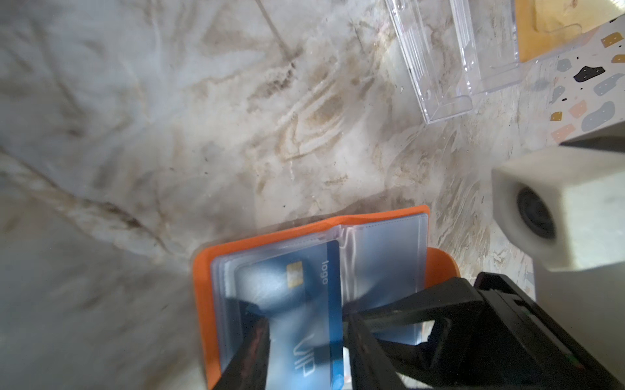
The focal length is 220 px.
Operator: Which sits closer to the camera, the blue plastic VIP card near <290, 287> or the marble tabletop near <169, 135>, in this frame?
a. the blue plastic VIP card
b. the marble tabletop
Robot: b
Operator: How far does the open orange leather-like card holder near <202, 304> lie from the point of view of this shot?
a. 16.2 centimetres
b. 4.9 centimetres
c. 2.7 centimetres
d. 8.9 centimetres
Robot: d
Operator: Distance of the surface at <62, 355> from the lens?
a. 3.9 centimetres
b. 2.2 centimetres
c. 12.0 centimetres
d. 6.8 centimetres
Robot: d
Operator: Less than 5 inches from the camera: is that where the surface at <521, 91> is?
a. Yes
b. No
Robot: b
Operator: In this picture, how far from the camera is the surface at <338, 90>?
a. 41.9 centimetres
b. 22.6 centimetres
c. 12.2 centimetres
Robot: c
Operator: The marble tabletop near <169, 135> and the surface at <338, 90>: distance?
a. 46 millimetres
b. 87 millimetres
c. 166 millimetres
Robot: b
